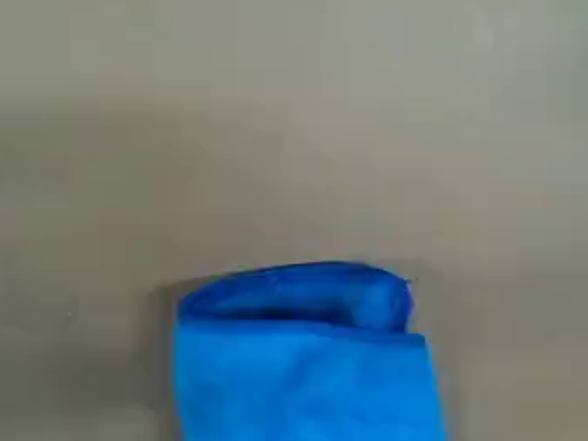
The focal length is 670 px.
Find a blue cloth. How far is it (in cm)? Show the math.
Position in the image: (302, 379)
Edges: (183, 440), (444, 435)
Span in the image = sqrt((444 - 183)^2 + (440 - 435)^2) = 261 px
True span: about 10.8 cm
Depth = focal length * true span / span in the image = 670 * 10.8 / 261 = 27.7 cm
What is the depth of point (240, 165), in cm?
26.9
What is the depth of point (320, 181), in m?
0.274
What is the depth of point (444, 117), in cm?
27.0
